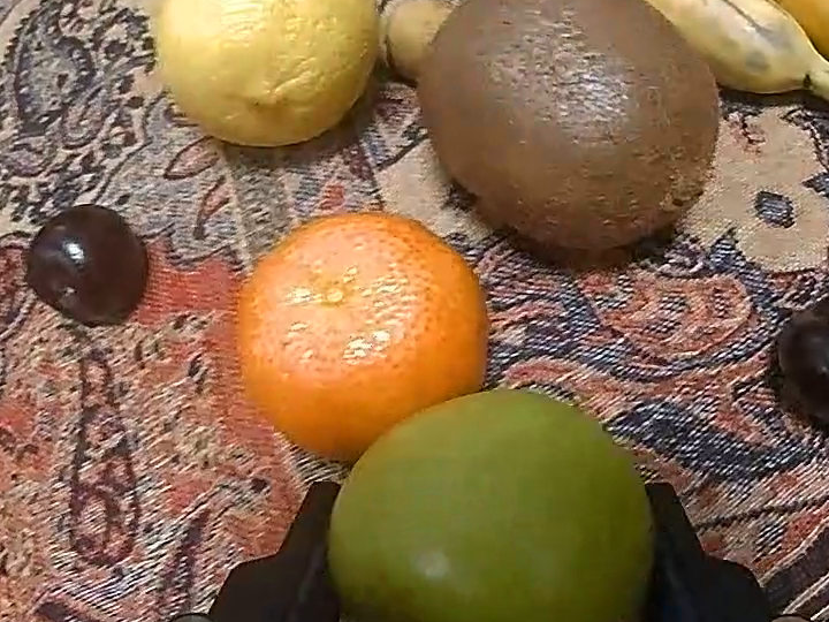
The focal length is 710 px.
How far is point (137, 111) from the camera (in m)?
0.18
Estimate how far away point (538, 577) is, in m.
0.09
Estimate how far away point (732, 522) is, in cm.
12.6
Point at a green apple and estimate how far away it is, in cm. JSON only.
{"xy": [494, 526], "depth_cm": 8.8}
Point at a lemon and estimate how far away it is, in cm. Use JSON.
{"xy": [264, 28], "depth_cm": 13.3}
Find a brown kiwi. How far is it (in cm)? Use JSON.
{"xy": [564, 100], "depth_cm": 12.2}
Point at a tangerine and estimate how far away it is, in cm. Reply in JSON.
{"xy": [359, 319], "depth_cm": 11.3}
